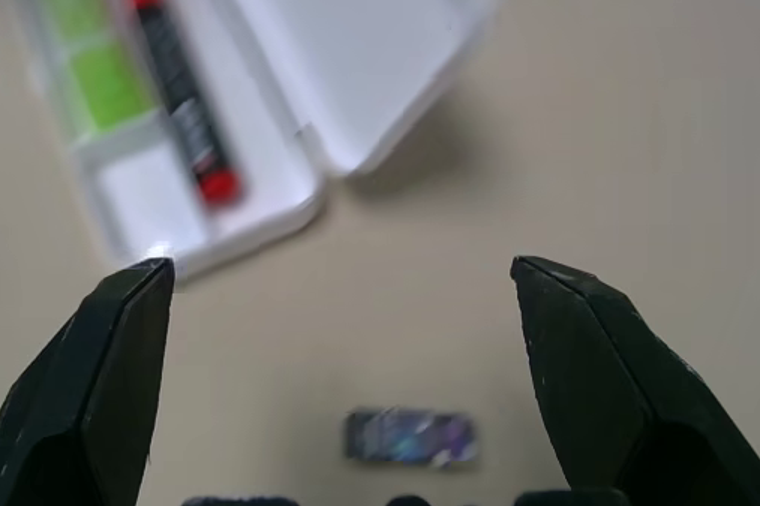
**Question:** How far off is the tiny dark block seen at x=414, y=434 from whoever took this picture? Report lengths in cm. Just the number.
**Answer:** 20.3

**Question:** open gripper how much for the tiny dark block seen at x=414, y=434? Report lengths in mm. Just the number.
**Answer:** 19

